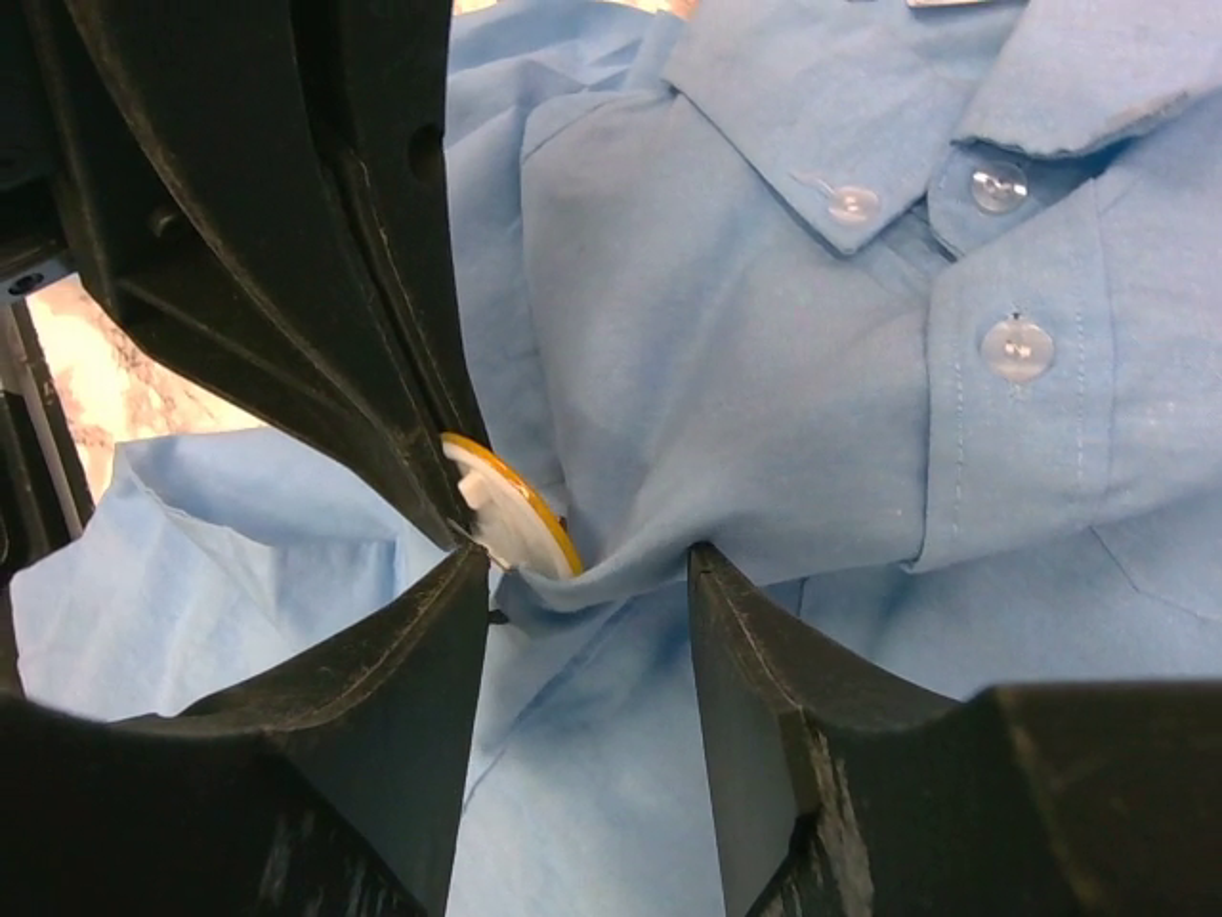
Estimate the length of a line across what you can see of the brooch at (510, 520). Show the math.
Real size ≈ 3.5 cm
Endpoints: (442, 438), (560, 580)
Size in pixels = √((560 − 442)² + (580 − 438)²) = 185 px
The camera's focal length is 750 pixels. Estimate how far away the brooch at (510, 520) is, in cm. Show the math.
Distance = focal length × real size / size in pixels = 750 × 3.5 / 185 = 14.2 cm
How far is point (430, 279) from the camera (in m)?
0.120
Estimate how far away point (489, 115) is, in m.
0.231
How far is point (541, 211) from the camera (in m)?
0.208
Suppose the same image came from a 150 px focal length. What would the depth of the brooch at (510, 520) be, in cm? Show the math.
Distance = focal length × real size / size in pixels = 150 × 3.5 / 185 = 2.8 cm
